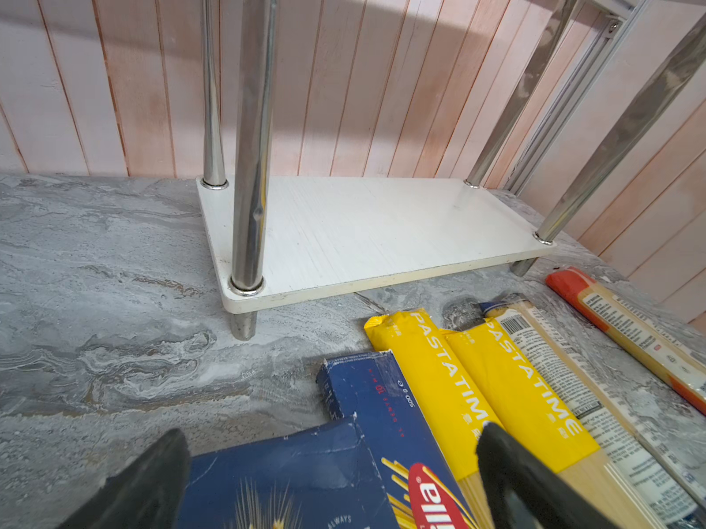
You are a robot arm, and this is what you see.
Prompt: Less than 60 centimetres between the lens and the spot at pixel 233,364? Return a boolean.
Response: True

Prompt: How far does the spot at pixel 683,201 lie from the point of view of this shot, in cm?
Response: 62.1 centimetres from the camera.

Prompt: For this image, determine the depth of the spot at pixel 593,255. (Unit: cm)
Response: It's 67.7 centimetres away.

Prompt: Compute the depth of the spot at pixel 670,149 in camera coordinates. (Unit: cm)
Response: The spot at pixel 670,149 sits about 63.1 centimetres away.

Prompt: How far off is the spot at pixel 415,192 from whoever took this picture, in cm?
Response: I'd estimate 48.5 centimetres.

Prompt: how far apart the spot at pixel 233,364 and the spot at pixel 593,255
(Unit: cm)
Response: I'd say 75.6 centimetres.

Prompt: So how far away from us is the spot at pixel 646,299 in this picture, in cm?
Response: Roughly 59.7 centimetres.

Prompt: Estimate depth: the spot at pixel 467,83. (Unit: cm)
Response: Around 62.9 centimetres.

